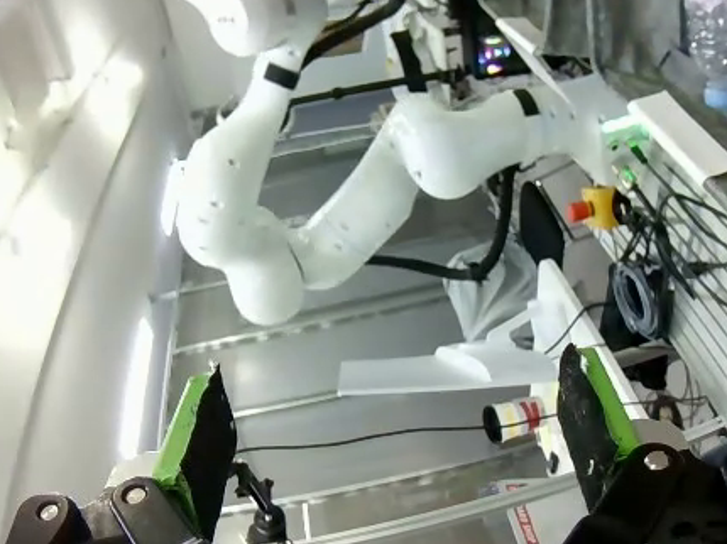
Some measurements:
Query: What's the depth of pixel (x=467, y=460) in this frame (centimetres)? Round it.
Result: Approximately 305 centimetres.
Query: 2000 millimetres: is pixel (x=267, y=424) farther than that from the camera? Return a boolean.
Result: true
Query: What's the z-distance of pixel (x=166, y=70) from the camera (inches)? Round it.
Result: Estimated at 207 inches.
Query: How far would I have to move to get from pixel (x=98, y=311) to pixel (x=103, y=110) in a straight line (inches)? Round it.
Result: Somewhere around 54 inches.
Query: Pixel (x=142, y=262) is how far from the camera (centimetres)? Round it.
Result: Approximately 383 centimetres.
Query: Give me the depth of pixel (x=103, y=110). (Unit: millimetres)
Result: Its depth is about 3571 millimetres.
